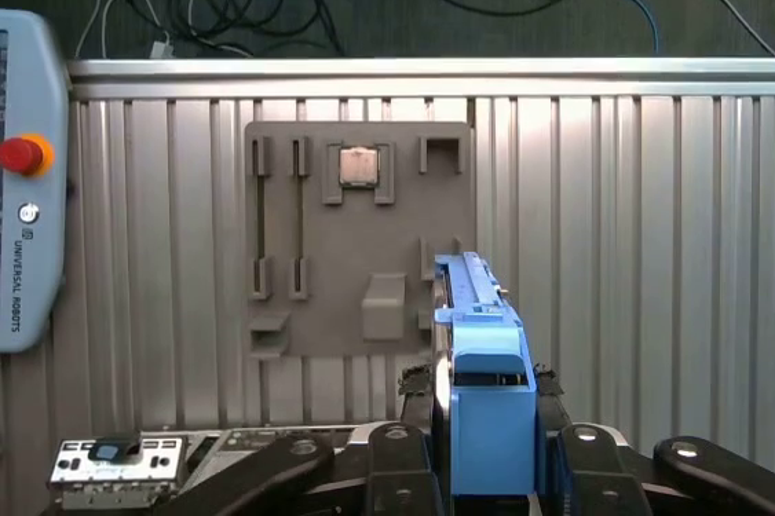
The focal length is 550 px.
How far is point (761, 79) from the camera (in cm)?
52.3
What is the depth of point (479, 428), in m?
0.130
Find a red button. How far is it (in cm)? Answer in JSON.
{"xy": [19, 154], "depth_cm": 44.3}
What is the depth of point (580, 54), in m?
1.363
